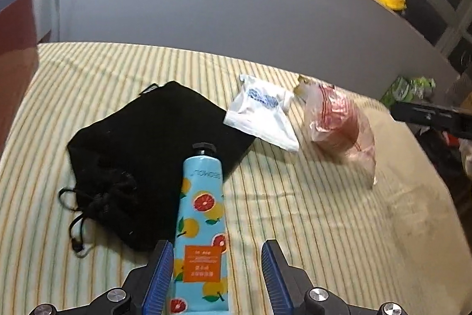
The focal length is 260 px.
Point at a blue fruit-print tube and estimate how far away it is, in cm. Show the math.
Pixel: (199, 241)
Opposite edges: (175, 234), (227, 233)
Size in pixels = √((227 − 175)² + (234 − 233)²) = 52 px
Actual size ≈ 3.1 cm
Depth = focal length × actual size ÷ size in pixels = 260 × 3.1 ÷ 52 = 15.5 cm
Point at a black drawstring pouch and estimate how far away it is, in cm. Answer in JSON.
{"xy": [144, 158], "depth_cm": 15.6}
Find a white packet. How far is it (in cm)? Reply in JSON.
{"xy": [261, 112], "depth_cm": 24.5}
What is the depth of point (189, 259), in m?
0.141
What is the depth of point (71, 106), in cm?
20.2
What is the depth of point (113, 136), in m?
0.158
